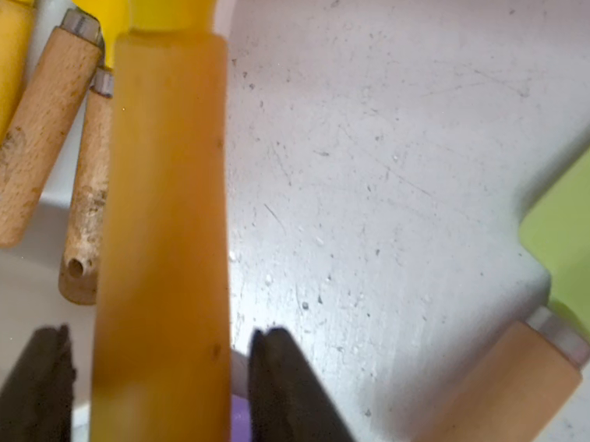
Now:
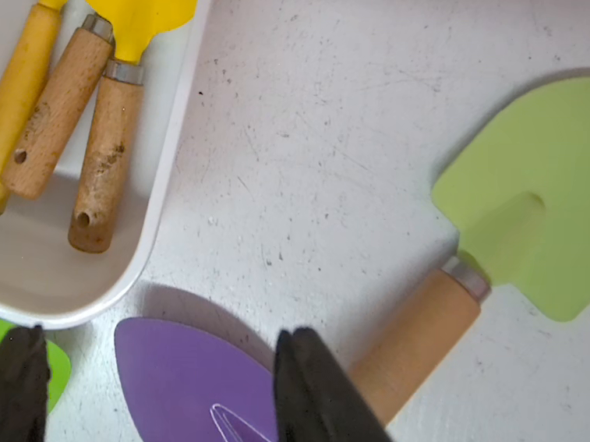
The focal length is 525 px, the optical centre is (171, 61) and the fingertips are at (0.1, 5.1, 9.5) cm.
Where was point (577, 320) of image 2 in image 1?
out of view
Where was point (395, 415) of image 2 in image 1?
out of view
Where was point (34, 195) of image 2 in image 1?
[12, 242]
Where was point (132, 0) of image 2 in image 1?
out of view
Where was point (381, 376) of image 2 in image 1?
out of view
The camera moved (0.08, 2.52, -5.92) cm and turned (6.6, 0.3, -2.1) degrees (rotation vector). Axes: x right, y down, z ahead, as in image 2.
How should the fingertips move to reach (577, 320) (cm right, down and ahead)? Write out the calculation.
In image 1: out of view, so can't triangulate
Depth by eye: about 23.0 cm
Right of the camera: about 17.9 cm
Down from the camera: about 10.6 cm
From the fingertips = (right, down, depth) - fingertips = (17.9, 10.6, 23.0) - (0.1, 5.1, 9.5) = (17.8, 5.5, 13.5) cm
Is that point where the fingertips would close? no
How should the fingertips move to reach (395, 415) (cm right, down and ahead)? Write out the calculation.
In image 1: out of view, so can't triangulate
Depth by eye: about 22.5 cm
Right of the camera: about 9.7 cm
Down from the camera: about 14.2 cm
From the fingertips = (right, down, depth) - fingertips = (9.7, 14.2, 22.5) - (0.1, 5.1, 9.5) = (9.6, 9.1, 13.0) cm
Is that point where the fingertips would close? no
